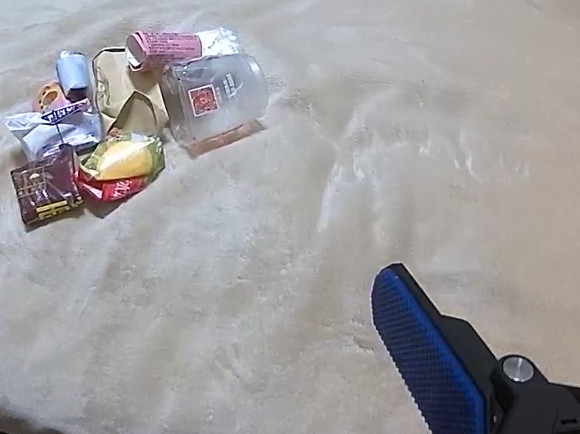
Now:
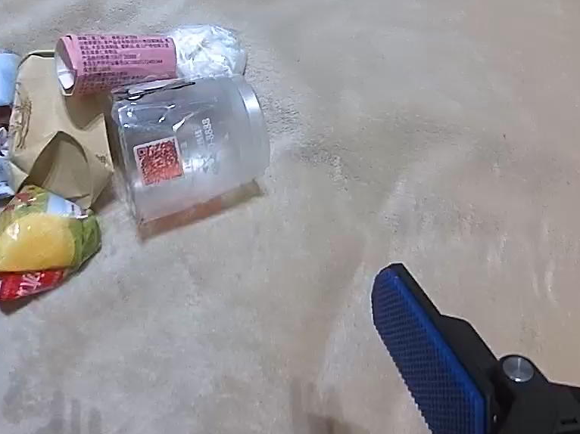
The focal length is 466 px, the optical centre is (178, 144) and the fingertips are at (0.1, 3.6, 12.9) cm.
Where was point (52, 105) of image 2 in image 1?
[122, 80]
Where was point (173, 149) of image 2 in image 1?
[211, 91]
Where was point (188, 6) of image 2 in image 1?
[198, 21]
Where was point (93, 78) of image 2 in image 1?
[154, 57]
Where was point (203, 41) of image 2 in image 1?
[215, 38]
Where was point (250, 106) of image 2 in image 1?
[254, 69]
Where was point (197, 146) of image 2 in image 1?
[225, 90]
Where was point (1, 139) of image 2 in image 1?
[88, 104]
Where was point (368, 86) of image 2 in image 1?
[325, 61]
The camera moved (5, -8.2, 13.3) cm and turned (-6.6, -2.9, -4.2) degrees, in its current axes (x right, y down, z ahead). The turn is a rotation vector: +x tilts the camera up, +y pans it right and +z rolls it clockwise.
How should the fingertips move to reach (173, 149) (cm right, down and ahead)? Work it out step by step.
Match in image 1: (211, 91)
Lens distortion: small
Without the rotation = (211, 91) rotated by (6.6, 2.9, 4.2) degrees = (242, 39)
Parallax in y = 39 − 149 = -110 px
Pixels from centre = 39 − 144 = -105 px
Depth = (focal length × move down − pixels from centre × move ahead) / parallax = (466 × (-8.2) − (-105) × 13.3) / (-110) = (-3821.2 − (-1396.5)) / (-110) = -2424.7 / (-110) = 22.0 cm
Right of the camera = (x − centre x) × depth / focal length = (173 − 178) × 22.0 / 466 = -0.2 cm
Down from the camera = (y − centre y) × depth / focal length = (149 − 144) × 22.0 / 466 = 0.2 cm
Offset = (right, down, depth) − fingertips = (-0.2, 0.2, 22.0) − (0.1, 3.6, 12.9) = (-0.3, -3.4, 9.1) cm
If I closed now, would that point be between the fingertips? no
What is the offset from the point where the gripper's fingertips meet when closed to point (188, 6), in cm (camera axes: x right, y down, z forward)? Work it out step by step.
Match in image 1: (198, 21)
Lens distortion: small
Without the rotation = (198, 21) rotated by (6.6, 2.9, 4.2) degrees = (234, -36)
Parallax in x = 234 − 188 = 46 px
Pixels from centre = 234 − 178 = 56 px
Depth = (focal length × move right − pixels from centre × move ahead) / parallax = (466 × 5 − 56 × 13.3) / 46 = (2330 − 744.8) / 46 = 1585.2 / 46 = 34.5 cm
Right of the camera ≈ 0.7 cm
Down from the camera ≈ -10.6 cm
Offset = (right, down, depth) − fingertips = (0.7, -10.6, 34.5) − (0.1, 3.6, 12.9) = (0.6, -14.2, 21.6) cm
If I closed now, would that point be between the fingertips? no
